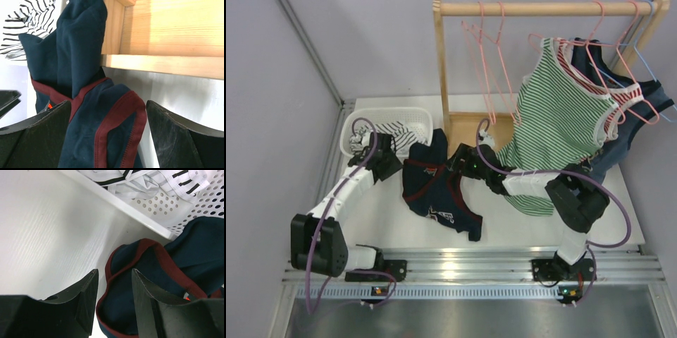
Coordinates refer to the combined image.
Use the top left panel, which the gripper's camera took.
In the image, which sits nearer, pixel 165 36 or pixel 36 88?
pixel 165 36

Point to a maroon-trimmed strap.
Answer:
[105, 133]

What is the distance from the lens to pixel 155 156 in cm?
18.6

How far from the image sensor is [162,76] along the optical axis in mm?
179

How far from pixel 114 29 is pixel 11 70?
0.536 meters

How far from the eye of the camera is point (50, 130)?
98mm

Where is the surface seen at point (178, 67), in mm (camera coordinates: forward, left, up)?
(119, -58, 16)

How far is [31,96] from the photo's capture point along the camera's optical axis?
48.6cm

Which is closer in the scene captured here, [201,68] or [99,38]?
[201,68]

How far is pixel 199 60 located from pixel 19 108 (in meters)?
0.655

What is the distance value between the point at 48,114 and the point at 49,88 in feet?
0.356

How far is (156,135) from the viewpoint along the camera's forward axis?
0.120 meters

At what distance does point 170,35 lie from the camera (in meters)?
0.168

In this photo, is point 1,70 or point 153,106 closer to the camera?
point 153,106

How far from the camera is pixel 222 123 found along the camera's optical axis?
0.139 m

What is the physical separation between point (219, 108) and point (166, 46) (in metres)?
0.090

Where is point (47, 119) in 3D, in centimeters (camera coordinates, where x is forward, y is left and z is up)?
(9.4, 4.4, -2.4)

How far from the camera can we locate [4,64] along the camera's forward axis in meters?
0.528
